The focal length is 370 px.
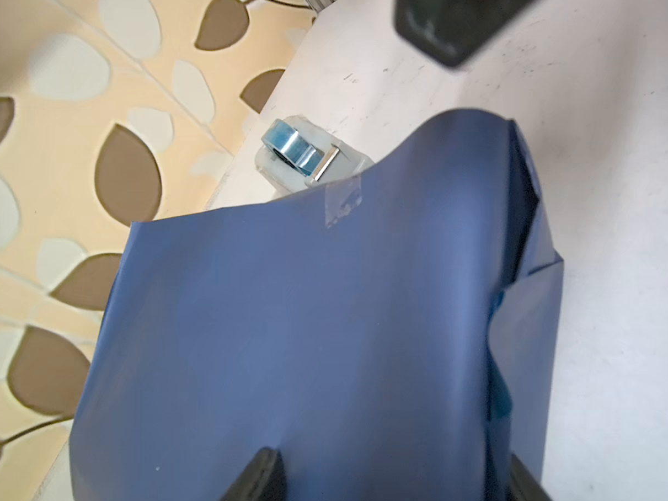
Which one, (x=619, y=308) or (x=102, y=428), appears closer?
(x=619, y=308)

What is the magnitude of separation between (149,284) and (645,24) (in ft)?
0.980

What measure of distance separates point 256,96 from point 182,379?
1.729 ft

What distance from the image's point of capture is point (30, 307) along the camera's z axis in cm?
44.4

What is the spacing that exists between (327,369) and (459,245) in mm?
51

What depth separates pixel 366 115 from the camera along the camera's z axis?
0.343 meters

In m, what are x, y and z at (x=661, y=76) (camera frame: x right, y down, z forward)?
(0.156, -0.078, 0.156)

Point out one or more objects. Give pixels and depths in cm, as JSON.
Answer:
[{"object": "paper", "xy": [321, 334], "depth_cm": 11.7}]

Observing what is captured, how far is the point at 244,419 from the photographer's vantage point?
0.412 ft

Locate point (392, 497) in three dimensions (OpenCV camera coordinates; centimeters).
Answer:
(1.3, 5.1, 7.9)

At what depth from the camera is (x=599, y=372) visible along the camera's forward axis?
119 mm

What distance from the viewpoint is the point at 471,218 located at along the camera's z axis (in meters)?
0.093

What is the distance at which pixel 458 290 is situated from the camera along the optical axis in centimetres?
8.7

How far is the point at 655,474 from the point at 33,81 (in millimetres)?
585

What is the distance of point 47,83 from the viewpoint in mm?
455

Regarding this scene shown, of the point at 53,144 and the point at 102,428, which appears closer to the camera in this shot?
the point at 102,428

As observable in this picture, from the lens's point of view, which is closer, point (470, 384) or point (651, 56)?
point (470, 384)

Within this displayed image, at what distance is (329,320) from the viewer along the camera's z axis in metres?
0.118
